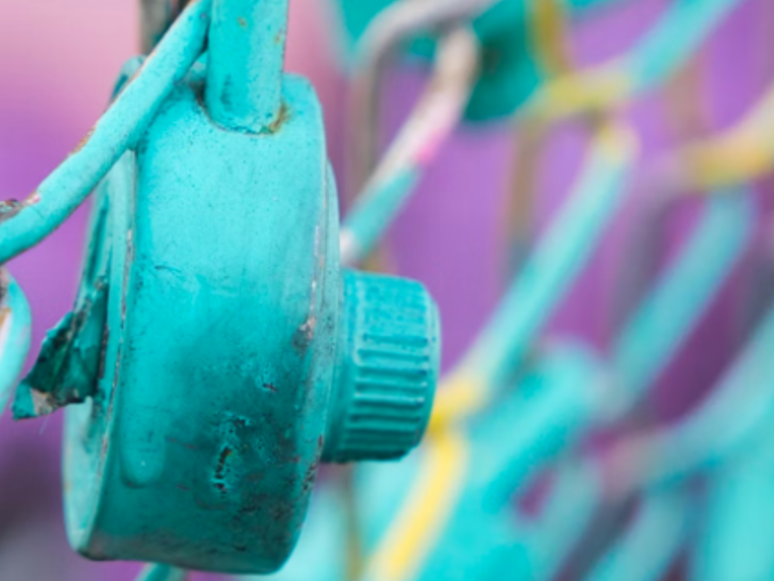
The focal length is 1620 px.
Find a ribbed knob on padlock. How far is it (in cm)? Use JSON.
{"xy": [384, 369], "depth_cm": 16.8}
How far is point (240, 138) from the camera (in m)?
0.15
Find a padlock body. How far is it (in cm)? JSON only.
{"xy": [208, 342], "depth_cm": 14.6}
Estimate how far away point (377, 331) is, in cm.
16.7
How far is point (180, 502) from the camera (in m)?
0.15
